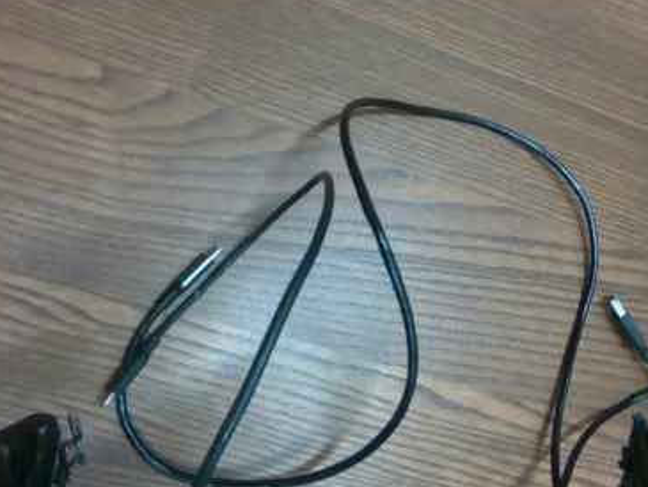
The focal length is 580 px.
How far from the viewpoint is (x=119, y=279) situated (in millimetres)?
309

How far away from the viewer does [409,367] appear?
0.339 metres

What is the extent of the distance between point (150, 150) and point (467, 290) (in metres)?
0.206

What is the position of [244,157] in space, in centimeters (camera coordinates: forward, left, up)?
(33.8, 4.6, 5.0)

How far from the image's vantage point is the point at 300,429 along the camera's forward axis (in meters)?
0.318

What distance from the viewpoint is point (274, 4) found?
1.187 ft

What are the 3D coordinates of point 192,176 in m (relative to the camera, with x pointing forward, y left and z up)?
(0.329, 0.074, 0.037)

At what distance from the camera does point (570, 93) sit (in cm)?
40.7

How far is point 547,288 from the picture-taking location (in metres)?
0.373

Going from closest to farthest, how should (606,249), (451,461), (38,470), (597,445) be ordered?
1. (38,470)
2. (451,461)
3. (597,445)
4. (606,249)

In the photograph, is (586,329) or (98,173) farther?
(586,329)

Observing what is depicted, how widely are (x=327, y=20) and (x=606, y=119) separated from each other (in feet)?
0.704

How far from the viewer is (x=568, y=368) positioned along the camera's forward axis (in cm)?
36.3

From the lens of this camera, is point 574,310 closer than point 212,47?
No

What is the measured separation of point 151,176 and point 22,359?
0.114 metres

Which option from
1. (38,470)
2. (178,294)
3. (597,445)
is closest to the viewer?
(38,470)

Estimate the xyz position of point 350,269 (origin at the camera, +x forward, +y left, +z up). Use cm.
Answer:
(34.1, -1.6, -1.5)

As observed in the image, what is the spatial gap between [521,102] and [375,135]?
0.114m

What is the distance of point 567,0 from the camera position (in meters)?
0.423

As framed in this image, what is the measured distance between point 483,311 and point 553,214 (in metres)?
0.087

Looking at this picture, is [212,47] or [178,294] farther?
[212,47]

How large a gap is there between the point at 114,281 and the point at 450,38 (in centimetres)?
26.6

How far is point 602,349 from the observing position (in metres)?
0.374
